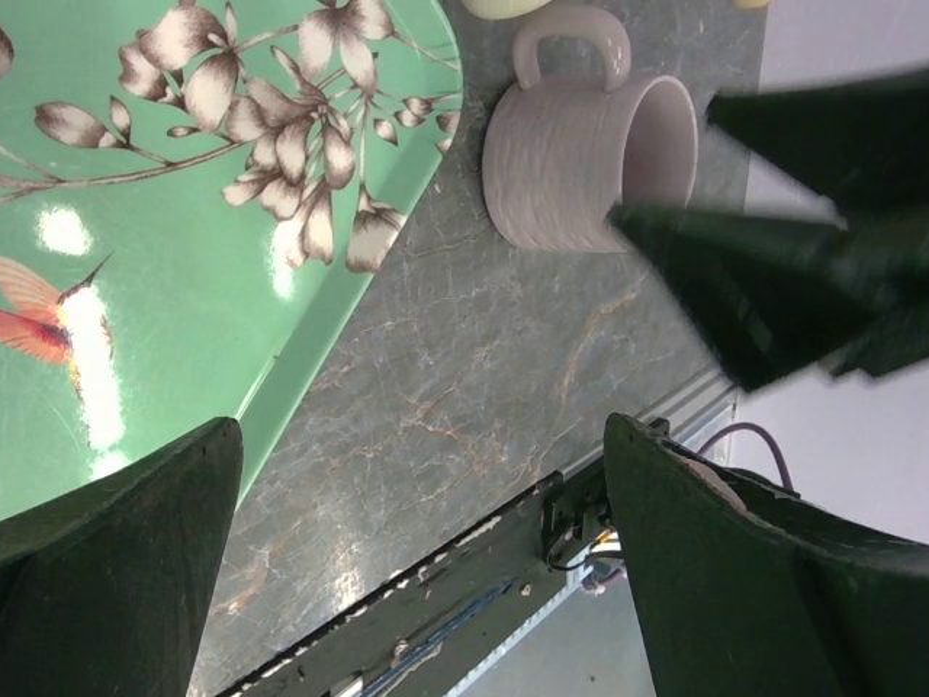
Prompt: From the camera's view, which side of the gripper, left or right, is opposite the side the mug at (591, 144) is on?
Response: Left.

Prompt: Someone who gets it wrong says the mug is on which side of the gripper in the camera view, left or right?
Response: Left.

